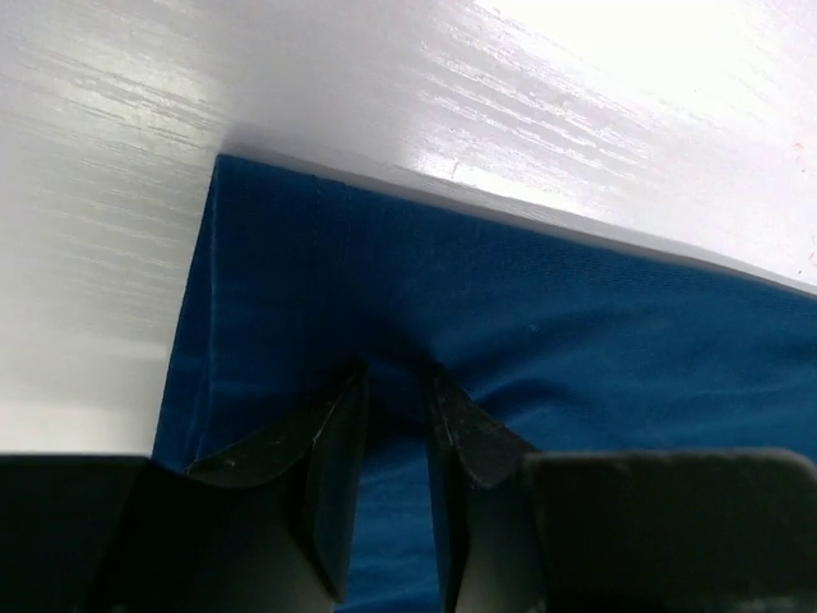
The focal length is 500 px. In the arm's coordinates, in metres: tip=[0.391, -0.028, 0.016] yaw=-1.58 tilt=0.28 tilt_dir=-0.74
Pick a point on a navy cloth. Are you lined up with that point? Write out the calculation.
Navy cloth: pixel (594, 348)
Spot straight below the gripper: (392, 368)
Gap right in the picture: about 0.065 m
Gap up in the picture: about -0.003 m
Picture right, in the arm's axes = (cos(yaw), sin(yaw)) = (cos(-1.58), sin(-1.58)) = (-0.009, -1.000)
Picture up, in the arm's axes = (-sin(yaw), cos(yaw)) = (1.000, -0.009)
Move = gap right * picture right + gap up * picture up = 0.065 * (-0.009, -1.000) + (-0.003) * (1.000, -0.009) = (-0.004, -0.065) m
Goal = tip + move = (0.391, -0.028) + (-0.004, -0.065) = (0.387, -0.093) m
Distance to move = sqrt((-0.004)^2 + (-0.065)^2) = 0.065 m
Lined up (within 0.02 m)? 0.065 >= 0.02, so no
